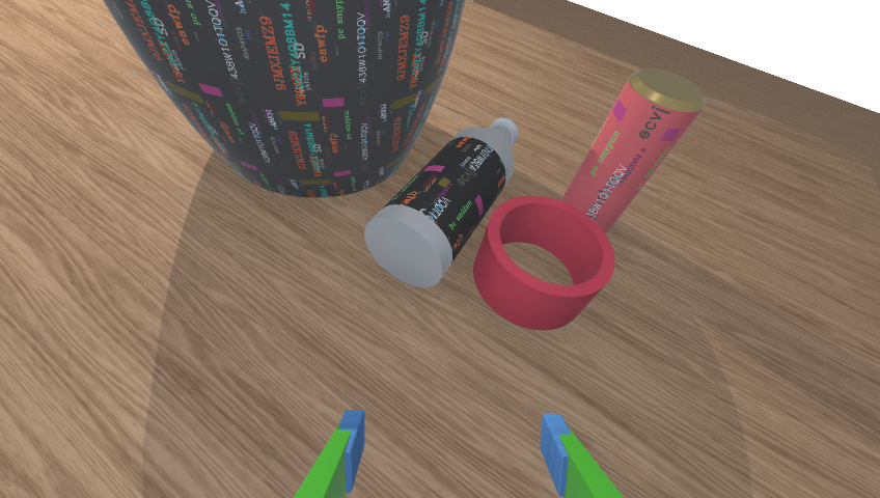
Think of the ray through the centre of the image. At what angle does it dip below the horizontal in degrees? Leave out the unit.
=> 51
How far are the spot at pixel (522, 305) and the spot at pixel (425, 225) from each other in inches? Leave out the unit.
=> 3.4
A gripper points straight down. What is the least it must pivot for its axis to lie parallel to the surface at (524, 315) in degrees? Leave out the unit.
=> 0
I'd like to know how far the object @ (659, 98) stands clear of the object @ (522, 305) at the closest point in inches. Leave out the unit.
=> 1.2
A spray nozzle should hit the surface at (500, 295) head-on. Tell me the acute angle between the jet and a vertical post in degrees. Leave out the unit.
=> 90
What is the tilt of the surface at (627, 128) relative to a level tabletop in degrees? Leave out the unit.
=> 90
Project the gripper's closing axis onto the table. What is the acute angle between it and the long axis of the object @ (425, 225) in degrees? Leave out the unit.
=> 62
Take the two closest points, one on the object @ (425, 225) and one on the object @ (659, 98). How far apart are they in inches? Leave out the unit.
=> 2.1
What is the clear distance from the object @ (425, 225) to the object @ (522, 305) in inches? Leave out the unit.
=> 0.3
